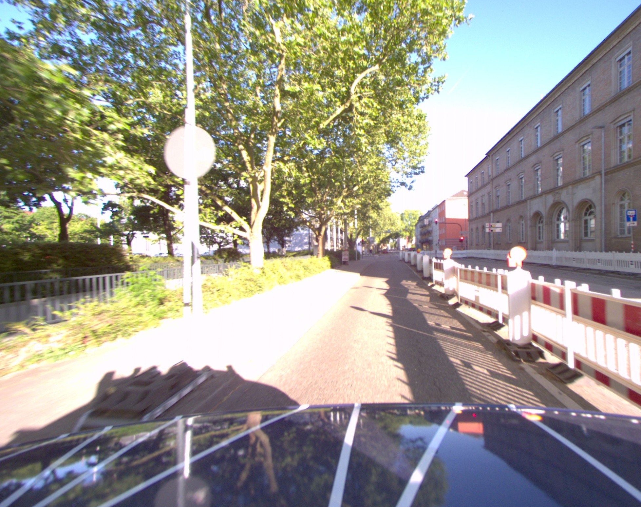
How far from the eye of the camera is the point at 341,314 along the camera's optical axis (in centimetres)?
801

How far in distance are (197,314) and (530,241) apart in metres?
29.5

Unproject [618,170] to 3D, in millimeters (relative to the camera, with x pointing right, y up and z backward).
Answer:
(17455, 4818, -15170)

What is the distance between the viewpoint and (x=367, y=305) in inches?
358

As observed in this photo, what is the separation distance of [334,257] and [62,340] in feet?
62.8

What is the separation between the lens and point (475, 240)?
4441 cm

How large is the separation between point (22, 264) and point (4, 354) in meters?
8.89

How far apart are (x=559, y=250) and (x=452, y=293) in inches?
808

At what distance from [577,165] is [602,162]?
2.52 m

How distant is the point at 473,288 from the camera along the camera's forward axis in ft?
20.6

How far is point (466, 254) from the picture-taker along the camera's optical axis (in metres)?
40.7

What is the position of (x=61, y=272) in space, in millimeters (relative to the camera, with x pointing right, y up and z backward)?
(-9187, -702, -12167)

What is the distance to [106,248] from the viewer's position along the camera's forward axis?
44.5ft

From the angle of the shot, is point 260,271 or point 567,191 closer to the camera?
point 260,271

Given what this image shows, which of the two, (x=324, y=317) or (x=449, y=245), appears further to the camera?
(x=449, y=245)

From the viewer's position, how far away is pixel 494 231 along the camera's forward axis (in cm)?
3219

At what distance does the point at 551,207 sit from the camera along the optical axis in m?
22.3

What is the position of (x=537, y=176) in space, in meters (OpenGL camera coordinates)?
(19.99, 7.09, -24.90)

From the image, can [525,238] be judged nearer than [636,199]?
No

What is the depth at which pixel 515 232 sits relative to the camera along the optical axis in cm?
2946

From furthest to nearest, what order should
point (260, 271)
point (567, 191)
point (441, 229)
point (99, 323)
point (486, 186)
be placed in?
point (441, 229) → point (486, 186) → point (567, 191) → point (260, 271) → point (99, 323)

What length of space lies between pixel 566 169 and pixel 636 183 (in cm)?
688

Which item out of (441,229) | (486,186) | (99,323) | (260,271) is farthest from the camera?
(441,229)
